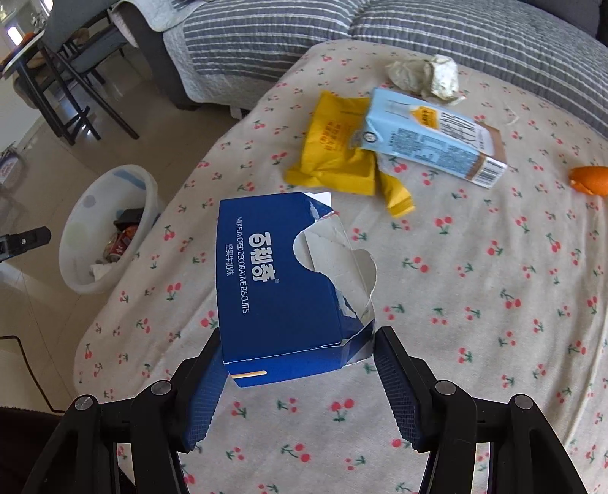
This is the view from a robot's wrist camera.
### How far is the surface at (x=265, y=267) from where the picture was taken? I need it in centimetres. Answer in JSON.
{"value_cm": 10.9}

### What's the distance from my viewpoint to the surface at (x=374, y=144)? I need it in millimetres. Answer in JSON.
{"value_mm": 183}

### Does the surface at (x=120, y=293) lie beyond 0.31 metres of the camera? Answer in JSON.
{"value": false}

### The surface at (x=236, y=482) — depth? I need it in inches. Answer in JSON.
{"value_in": 5.1}

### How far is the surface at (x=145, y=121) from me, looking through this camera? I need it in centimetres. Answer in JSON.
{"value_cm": 101.8}

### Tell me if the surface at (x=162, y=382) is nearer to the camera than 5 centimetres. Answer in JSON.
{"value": false}

